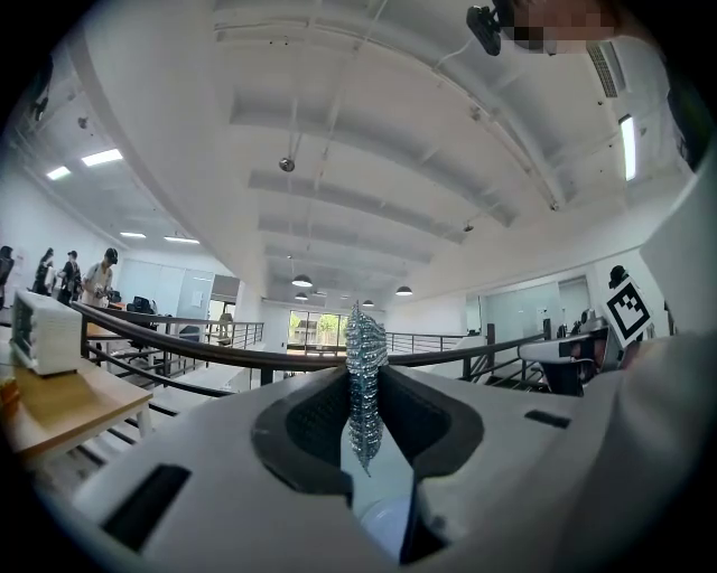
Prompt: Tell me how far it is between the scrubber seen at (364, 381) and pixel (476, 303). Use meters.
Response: 6.64 m

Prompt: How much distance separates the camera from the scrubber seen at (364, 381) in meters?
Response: 0.10 m

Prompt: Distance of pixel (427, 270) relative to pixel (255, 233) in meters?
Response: 5.58 m

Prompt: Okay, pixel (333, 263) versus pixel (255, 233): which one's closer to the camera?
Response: Pixel (255, 233)

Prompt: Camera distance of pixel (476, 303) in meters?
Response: 5.30 m

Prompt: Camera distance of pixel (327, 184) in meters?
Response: 3.06 m

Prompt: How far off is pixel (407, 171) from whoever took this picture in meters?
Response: 2.68 m

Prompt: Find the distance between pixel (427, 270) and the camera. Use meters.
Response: 5.81 m

